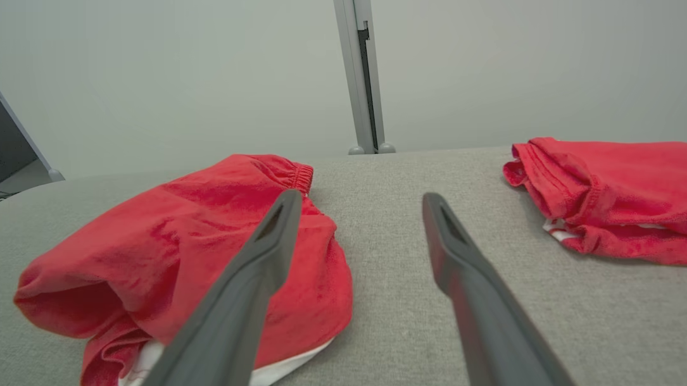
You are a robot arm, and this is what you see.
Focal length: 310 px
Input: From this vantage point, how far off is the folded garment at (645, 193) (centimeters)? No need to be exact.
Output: Approx. 20cm.
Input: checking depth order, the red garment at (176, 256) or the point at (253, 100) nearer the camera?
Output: The red garment at (176, 256).
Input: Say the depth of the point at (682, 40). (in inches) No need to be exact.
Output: Approx. 18in.
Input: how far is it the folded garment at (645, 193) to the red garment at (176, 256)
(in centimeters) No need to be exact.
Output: Approx. 31cm.
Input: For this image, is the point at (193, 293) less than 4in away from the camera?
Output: No.
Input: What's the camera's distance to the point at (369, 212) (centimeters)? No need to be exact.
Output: Approx. 29cm.
